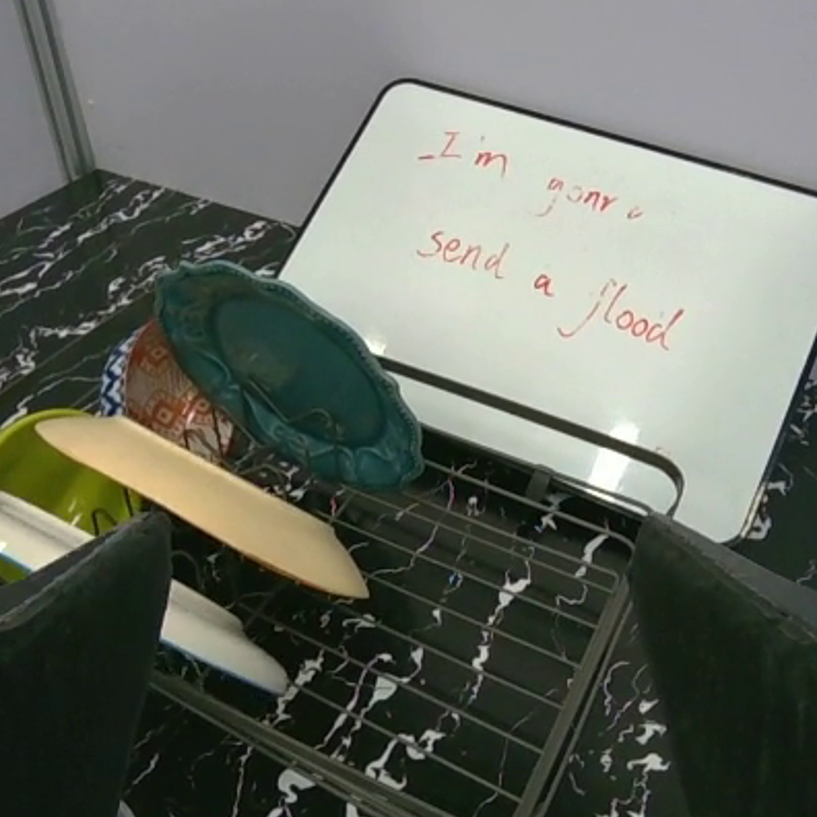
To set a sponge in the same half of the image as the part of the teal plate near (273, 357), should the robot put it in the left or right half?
Left.
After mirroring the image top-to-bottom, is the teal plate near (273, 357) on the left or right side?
Left.
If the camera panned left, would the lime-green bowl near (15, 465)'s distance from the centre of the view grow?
No.
